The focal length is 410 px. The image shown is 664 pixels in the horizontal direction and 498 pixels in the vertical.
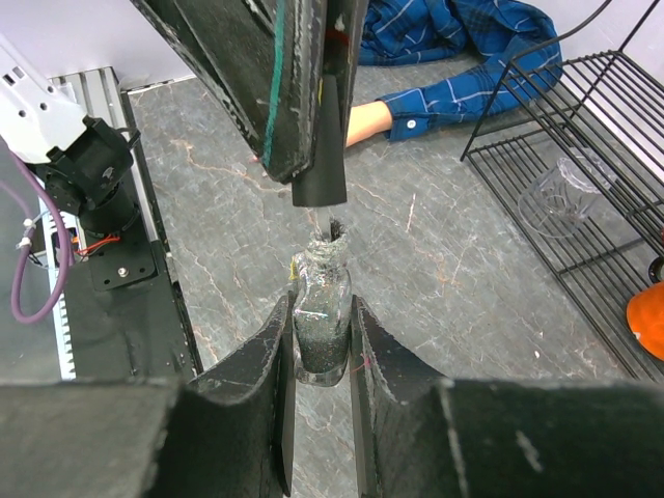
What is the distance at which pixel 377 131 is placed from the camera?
0.597 meters

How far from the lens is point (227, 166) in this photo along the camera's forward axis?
576mm

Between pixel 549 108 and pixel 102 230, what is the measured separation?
2.288 ft

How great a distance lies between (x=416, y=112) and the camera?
1.927 ft

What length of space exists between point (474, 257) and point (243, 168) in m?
0.338

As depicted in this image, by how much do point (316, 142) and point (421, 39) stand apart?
2.273 ft

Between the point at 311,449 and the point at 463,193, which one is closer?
the point at 311,449

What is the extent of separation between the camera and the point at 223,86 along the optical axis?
108 millimetres

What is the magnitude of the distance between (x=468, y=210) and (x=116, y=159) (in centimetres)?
43.8

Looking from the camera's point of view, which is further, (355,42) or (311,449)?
(311,449)

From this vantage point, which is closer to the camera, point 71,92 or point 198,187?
point 198,187

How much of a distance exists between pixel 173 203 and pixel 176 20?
466 mm

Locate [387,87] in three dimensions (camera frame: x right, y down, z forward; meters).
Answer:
(0.097, -0.273, 0.681)

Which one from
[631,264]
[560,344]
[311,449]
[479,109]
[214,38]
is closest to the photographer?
[214,38]

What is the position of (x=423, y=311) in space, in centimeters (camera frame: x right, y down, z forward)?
(11.1, 7.3, 48.0)

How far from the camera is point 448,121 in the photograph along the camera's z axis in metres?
0.606

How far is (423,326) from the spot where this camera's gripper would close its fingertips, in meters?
0.347

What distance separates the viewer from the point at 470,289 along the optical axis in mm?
498

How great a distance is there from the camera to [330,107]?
0.112 m

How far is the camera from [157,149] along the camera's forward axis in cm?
58.5

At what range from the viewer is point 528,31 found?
2.084ft

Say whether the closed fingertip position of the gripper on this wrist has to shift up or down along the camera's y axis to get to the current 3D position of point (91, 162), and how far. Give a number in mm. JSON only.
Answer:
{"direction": "up", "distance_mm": 107}

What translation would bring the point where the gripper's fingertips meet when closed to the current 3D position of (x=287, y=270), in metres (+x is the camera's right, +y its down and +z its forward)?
(-0.050, 0.004, 0.350)

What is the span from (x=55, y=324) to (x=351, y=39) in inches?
18.85

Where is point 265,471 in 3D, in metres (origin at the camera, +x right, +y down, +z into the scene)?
(-0.010, 0.034, 0.062)

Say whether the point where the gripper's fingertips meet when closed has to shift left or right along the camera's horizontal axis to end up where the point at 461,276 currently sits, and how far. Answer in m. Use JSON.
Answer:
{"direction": "right", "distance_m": 0.166}

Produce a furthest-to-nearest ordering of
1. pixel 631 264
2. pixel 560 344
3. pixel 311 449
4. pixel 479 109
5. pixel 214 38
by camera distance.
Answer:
pixel 479 109
pixel 631 264
pixel 560 344
pixel 311 449
pixel 214 38
